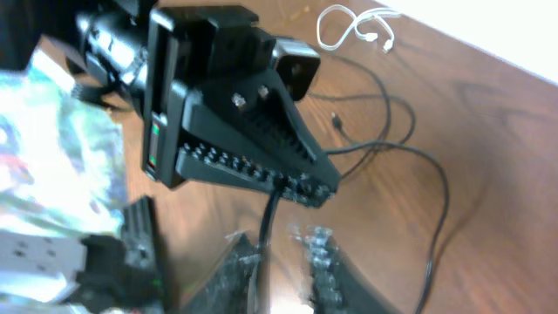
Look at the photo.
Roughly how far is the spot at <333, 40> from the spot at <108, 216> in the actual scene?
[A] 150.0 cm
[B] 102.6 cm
B
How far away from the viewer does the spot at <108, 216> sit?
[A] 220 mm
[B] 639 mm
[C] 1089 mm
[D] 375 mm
C
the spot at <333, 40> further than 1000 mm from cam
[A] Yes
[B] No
B
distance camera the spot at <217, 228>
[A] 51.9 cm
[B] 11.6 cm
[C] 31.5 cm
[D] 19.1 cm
A
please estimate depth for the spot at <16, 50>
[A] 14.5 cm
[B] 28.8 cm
A
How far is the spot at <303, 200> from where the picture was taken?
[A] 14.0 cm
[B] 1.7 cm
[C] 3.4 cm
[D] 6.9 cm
A
